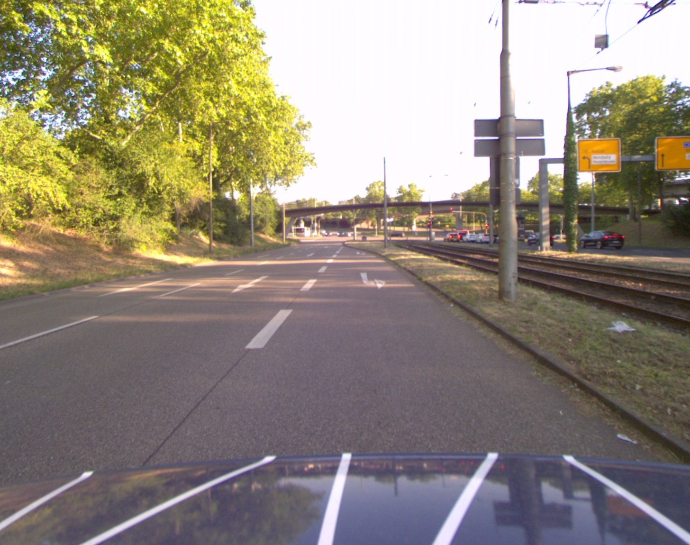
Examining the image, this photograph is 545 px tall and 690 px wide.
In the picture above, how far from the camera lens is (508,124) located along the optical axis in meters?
7.81

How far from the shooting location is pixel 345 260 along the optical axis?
25373 millimetres

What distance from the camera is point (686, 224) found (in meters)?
40.3

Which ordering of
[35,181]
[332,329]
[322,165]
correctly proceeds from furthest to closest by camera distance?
[322,165], [35,181], [332,329]

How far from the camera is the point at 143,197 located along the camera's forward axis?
26.8m

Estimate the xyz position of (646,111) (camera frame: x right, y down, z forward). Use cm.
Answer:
(3126, -1671, 4341)

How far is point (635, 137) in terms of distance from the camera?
44.9m

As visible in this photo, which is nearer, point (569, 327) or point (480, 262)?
point (569, 327)

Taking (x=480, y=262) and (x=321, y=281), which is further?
(x=480, y=262)

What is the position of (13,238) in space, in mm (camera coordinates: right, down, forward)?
(-14167, -1490, 18430)

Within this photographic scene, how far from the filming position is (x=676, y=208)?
41378 millimetres

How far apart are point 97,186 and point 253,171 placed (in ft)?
81.4

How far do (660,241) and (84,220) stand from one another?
160 ft

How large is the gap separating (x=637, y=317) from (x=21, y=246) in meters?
21.4

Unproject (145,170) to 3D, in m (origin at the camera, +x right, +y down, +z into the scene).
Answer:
(-11.26, -5.77, 23.99)

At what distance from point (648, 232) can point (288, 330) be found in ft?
171

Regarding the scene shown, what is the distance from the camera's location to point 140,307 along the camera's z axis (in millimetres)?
10763

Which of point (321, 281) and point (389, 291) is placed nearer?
point (389, 291)

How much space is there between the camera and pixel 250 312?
373 inches

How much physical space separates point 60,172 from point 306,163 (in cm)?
5125

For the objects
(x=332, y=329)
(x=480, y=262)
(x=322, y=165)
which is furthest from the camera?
(x=322, y=165)

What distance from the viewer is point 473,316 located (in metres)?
7.88

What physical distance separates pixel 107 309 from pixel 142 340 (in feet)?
13.2
